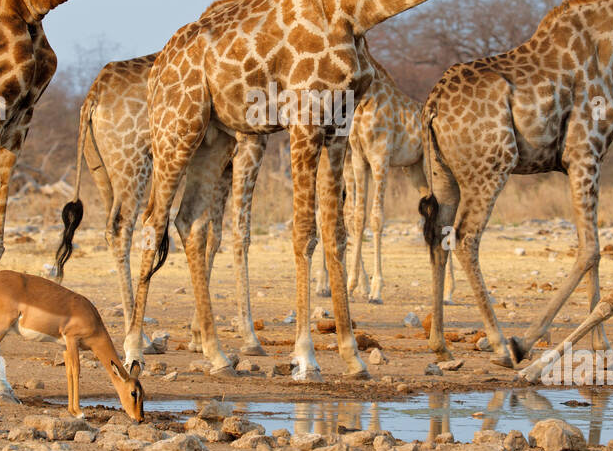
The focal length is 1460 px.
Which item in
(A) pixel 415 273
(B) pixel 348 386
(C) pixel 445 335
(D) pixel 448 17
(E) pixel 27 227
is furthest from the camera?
(D) pixel 448 17

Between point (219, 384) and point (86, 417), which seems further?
point (219, 384)

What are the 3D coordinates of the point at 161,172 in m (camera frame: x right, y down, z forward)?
(-1.05, -0.38, 10.54)

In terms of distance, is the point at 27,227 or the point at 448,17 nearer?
the point at 27,227

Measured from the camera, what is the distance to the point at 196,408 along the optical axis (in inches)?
348

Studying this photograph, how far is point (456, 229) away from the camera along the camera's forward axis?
452 inches

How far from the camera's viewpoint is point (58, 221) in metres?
28.4

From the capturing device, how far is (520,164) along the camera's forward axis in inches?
451

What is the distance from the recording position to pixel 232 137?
11.3m

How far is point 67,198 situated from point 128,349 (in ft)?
66.2

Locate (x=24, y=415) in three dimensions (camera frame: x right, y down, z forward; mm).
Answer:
(-1556, 1047, 8099)

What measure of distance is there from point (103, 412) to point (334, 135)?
285cm

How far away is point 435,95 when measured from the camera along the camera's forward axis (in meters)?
11.6

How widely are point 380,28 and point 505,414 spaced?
32701 millimetres

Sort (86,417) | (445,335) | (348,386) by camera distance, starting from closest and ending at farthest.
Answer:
(86,417)
(348,386)
(445,335)

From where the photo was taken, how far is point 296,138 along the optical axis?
10.1 meters

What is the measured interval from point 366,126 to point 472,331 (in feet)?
11.7

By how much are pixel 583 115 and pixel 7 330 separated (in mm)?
5313

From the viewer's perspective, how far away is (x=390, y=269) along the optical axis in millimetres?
19743

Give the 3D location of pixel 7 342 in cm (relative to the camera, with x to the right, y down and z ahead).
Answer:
(-244, 95, 1193)

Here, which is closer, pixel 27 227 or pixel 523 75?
pixel 523 75

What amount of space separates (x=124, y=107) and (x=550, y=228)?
52.6 feet

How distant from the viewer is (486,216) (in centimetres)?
1139
